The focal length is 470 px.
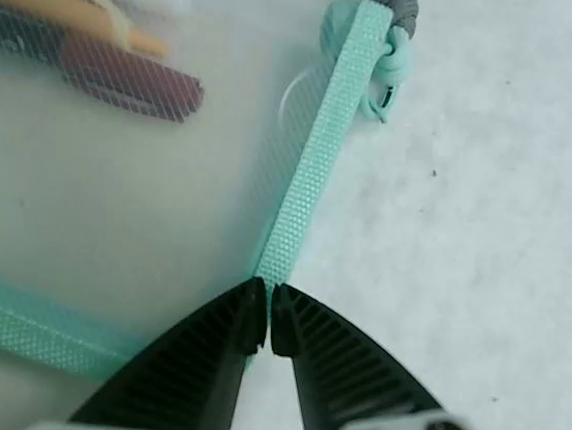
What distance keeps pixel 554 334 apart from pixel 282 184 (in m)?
0.115

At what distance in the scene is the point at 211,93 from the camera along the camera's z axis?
0.155 meters

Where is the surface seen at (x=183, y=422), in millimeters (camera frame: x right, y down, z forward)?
(-18, 37, 83)

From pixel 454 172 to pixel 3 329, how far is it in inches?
6.17

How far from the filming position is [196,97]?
0.154m

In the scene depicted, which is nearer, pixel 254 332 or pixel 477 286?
pixel 254 332

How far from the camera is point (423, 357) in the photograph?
0.162 metres

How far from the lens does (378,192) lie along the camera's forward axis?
0.170 metres

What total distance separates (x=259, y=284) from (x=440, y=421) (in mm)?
64

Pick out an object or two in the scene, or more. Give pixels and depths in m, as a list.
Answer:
- clip (387, 79): 0.156 m
- dark red pen (134, 79): 0.151 m

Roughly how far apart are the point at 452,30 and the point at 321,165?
0.087 meters

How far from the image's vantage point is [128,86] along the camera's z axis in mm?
151

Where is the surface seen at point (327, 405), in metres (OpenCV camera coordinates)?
(0.008, 0.035, 0.085)

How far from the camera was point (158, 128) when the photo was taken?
0.152 meters

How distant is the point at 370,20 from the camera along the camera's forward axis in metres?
0.149

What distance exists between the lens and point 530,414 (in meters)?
0.163
